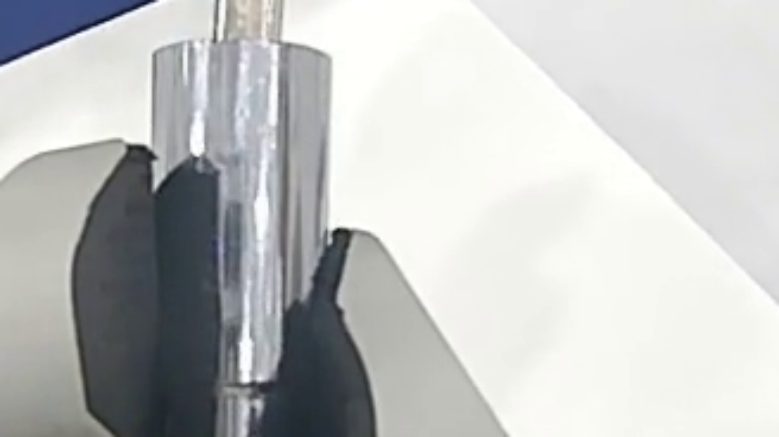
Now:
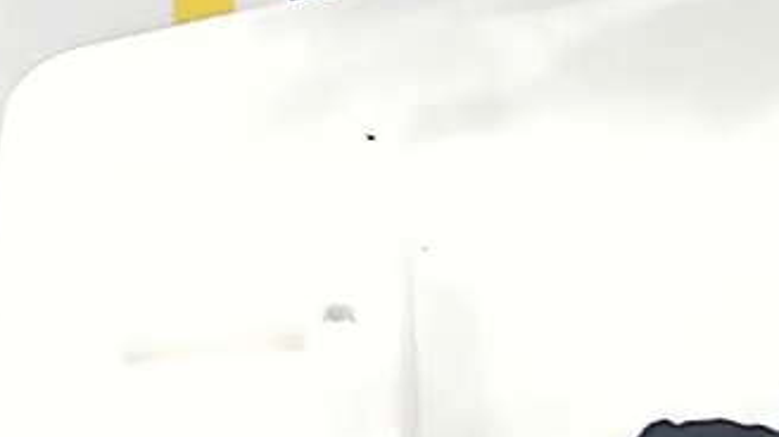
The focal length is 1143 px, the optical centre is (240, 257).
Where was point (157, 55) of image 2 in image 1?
out of view
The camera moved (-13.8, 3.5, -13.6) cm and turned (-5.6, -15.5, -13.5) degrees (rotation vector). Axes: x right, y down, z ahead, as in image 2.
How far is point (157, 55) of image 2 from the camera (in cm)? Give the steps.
In image 1: out of view, so can't triangulate
Depth ~ 75.6 cm
